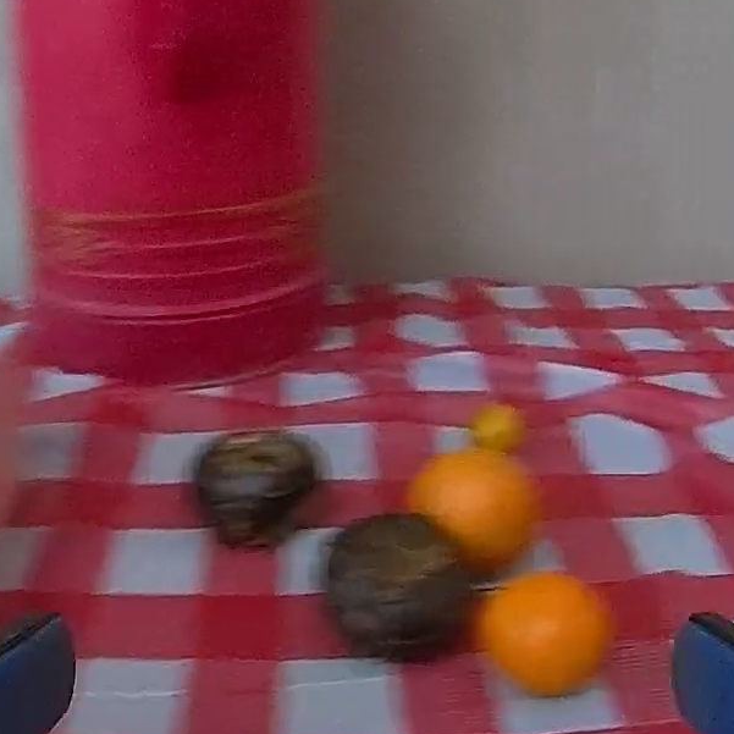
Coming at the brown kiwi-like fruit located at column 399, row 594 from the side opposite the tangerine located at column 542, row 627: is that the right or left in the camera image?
left
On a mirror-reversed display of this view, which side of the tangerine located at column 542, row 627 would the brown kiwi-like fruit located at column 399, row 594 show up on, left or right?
right
